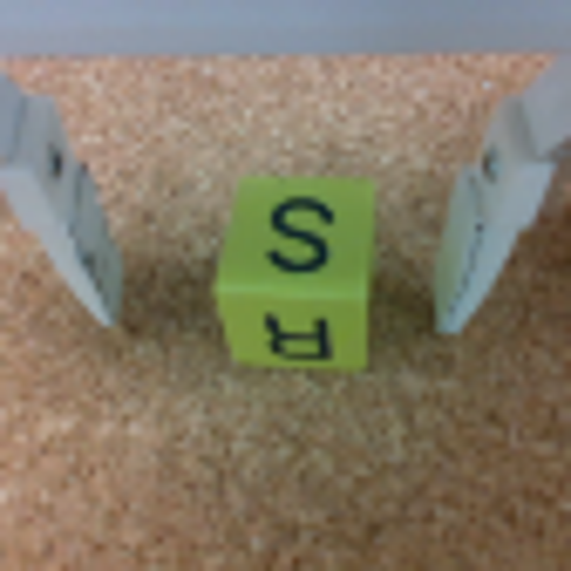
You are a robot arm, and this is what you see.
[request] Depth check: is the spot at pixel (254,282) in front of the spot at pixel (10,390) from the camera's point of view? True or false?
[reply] True.
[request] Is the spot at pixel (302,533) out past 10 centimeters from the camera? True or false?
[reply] True.
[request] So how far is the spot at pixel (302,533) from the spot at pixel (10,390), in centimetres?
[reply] 8.3
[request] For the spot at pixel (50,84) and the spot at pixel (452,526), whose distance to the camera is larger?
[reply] spot at pixel (50,84)
